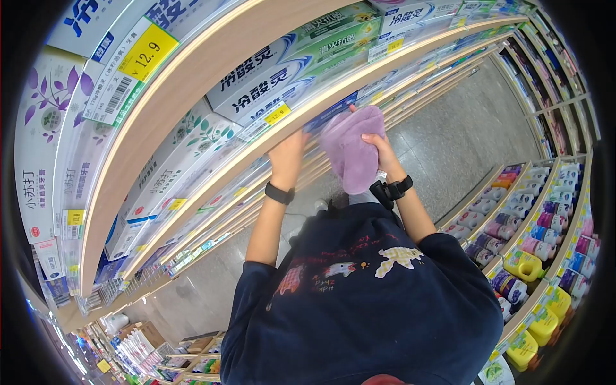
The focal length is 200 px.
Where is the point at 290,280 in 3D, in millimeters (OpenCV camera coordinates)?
(-23, 132, 265)

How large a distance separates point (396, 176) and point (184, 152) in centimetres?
37.4

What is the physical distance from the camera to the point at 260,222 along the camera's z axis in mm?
386

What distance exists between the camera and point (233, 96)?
184 millimetres

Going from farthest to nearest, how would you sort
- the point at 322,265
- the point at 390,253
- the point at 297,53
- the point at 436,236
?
the point at 436,236 > the point at 322,265 > the point at 390,253 > the point at 297,53

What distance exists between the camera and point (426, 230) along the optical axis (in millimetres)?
353

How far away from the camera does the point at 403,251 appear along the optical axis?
25.1cm

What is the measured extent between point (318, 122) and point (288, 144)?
0.283 feet

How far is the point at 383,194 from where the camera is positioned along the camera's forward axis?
41.9cm

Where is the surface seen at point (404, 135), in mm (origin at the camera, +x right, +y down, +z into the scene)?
(751, -414, 1324)

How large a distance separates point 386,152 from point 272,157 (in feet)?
0.715

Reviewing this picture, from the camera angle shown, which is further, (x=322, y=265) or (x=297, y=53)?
(x=322, y=265)

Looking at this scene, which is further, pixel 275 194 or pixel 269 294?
pixel 275 194

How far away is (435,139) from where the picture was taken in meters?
1.360

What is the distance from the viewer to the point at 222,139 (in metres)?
0.244

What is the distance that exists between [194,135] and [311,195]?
132.5 cm

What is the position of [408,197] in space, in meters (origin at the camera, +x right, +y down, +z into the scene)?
(0.212, 0.015, 0.371)

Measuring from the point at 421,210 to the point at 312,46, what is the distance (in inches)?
14.13

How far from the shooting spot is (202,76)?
0.183m

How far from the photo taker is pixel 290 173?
0.377m

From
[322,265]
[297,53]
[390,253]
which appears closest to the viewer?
[297,53]

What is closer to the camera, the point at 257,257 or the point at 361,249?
the point at 361,249

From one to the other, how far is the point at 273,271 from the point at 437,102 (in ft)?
6.000
